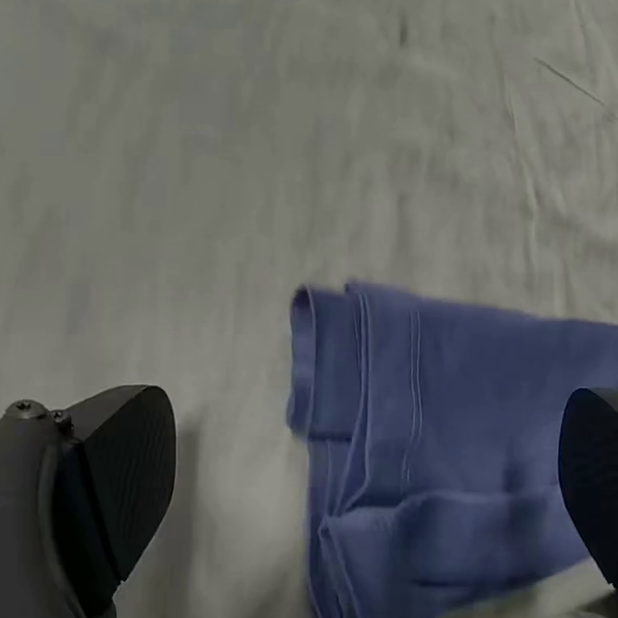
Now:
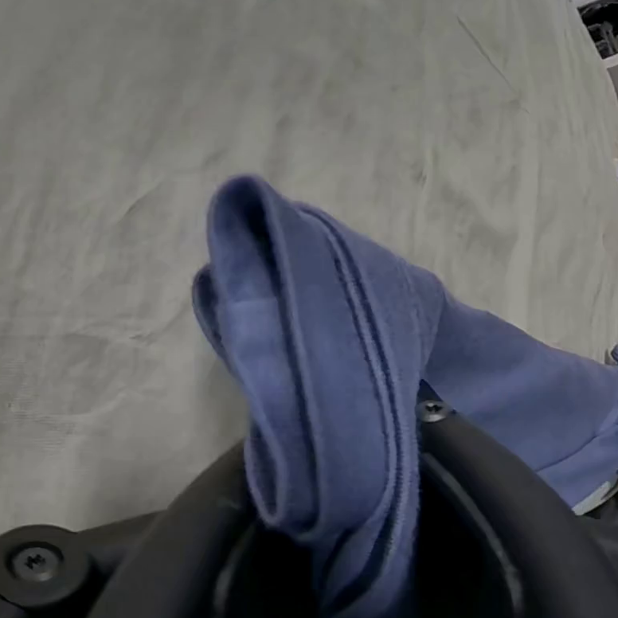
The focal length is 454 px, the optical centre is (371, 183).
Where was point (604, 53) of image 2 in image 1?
out of view
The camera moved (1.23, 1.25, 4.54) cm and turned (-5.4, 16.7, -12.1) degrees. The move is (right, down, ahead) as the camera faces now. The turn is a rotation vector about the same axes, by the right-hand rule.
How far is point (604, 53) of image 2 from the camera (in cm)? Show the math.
Match in image 1: out of view, so can't triangulate
Depth ≈ 348.2 cm
